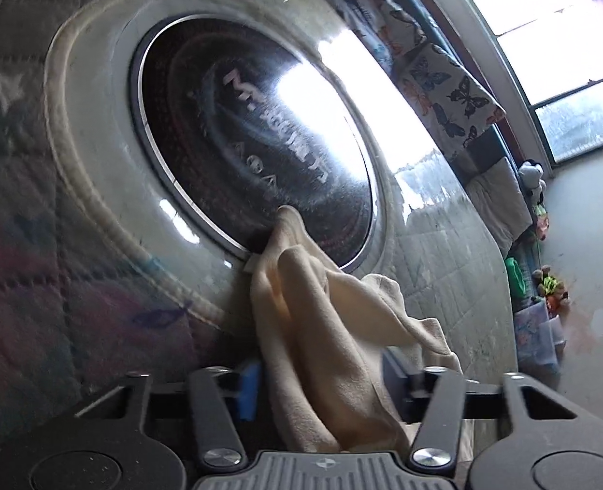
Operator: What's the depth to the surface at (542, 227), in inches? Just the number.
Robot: 89.3
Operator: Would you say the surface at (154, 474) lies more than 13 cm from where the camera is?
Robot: No.
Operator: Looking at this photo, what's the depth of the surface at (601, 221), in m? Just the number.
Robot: 2.034
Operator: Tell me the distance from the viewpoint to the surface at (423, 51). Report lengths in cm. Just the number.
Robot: 162.7
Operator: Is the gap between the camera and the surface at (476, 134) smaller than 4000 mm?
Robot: Yes.
